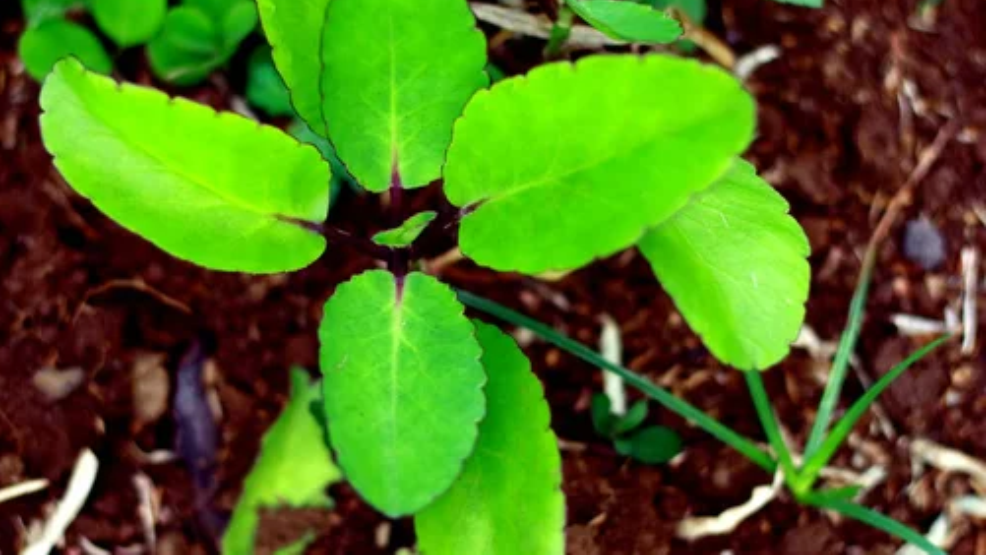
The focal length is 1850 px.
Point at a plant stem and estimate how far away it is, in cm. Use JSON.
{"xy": [626, 378], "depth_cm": 51.0}
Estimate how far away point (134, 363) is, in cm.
54.0
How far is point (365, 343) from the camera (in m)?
0.444
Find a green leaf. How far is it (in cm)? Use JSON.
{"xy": [587, 158], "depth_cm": 41.4}
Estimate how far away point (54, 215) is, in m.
0.546
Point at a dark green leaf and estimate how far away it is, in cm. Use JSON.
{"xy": [400, 386], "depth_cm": 43.9}
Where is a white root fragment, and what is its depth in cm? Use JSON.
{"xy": [731, 514], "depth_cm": 53.7}
